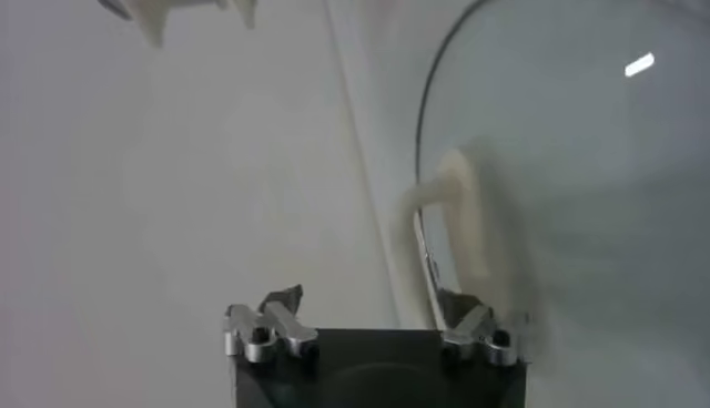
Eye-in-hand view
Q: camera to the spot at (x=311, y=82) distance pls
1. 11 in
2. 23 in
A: 2.
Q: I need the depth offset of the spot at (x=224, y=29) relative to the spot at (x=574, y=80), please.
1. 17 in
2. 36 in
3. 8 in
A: 1.
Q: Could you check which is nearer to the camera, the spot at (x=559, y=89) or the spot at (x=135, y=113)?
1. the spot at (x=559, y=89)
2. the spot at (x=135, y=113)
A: 1.
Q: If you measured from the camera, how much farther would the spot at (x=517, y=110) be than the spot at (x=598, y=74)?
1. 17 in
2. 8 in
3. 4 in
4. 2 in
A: 4.
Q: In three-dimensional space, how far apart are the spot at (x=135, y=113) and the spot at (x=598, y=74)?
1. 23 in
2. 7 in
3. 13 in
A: 1.
